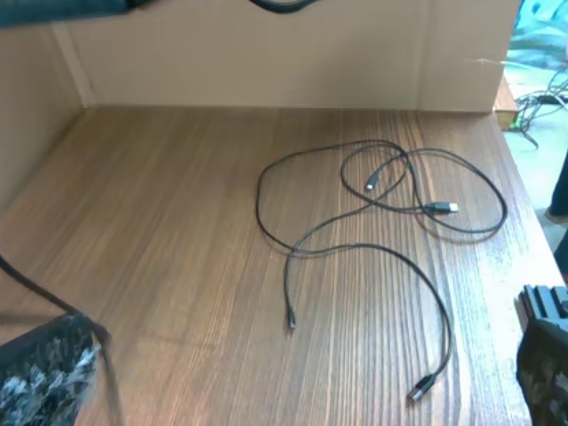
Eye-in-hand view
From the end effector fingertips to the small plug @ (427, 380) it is 41.7 cm.
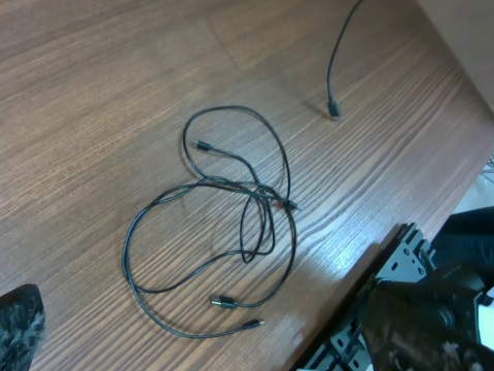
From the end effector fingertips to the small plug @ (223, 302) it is 33.0 cm.
